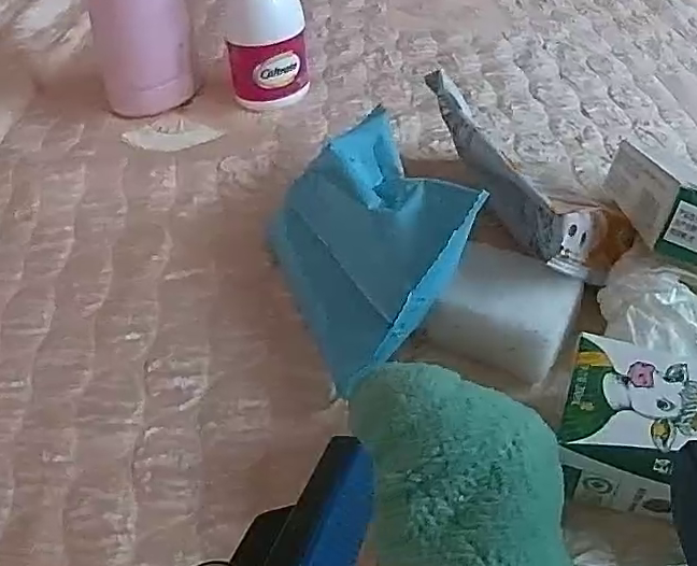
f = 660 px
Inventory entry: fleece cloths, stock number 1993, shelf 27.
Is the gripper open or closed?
Open, around the green fluffy thing

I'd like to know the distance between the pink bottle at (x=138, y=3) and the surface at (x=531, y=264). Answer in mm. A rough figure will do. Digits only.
278

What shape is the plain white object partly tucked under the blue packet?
It looks roughly like a cylinder lying on its side.

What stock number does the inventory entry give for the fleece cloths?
The stock number given is 1993.

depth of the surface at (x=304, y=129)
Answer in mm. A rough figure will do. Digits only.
382

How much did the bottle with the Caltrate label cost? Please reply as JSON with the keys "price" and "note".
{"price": null, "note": "The photo doesn't show what the bottle cost, so I can't tell."}

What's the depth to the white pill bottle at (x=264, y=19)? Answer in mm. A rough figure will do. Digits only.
363

